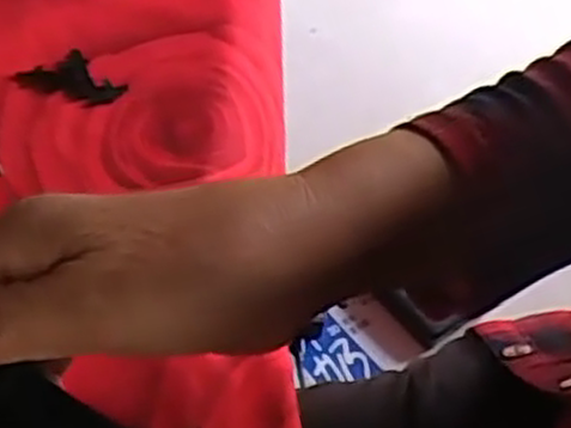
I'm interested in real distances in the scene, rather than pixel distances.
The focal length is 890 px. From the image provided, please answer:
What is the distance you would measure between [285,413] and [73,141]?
17.7 centimetres

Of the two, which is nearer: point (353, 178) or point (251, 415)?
point (353, 178)

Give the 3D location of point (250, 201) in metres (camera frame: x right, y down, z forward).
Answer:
(-0.010, -0.004, 0.264)

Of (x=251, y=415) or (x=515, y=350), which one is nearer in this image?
(x=251, y=415)

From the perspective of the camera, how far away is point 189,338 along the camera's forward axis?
25.3 centimetres

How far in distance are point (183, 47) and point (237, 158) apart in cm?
8.0

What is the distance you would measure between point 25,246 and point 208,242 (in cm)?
5.3

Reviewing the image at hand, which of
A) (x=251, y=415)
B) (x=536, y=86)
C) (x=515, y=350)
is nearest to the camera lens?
(x=536, y=86)

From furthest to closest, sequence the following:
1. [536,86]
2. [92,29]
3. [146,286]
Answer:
[92,29] > [536,86] > [146,286]

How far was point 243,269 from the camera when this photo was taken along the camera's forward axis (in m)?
0.251

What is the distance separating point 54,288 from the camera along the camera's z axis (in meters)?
0.247

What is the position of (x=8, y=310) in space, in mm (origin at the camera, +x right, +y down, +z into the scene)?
(-79, 27, 249)

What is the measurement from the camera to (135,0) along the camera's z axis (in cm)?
52.1

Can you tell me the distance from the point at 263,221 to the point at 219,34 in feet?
0.892

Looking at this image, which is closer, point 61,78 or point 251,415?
point 251,415

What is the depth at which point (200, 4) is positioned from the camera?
0.522 meters

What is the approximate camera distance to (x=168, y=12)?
518mm

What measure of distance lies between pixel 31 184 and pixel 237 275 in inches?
8.33

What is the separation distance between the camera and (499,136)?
30.0 centimetres

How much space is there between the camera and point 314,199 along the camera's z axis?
270 mm

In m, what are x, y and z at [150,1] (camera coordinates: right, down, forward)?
(-0.078, -0.122, 0.522)

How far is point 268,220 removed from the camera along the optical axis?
261 mm

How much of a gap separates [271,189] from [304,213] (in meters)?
0.014
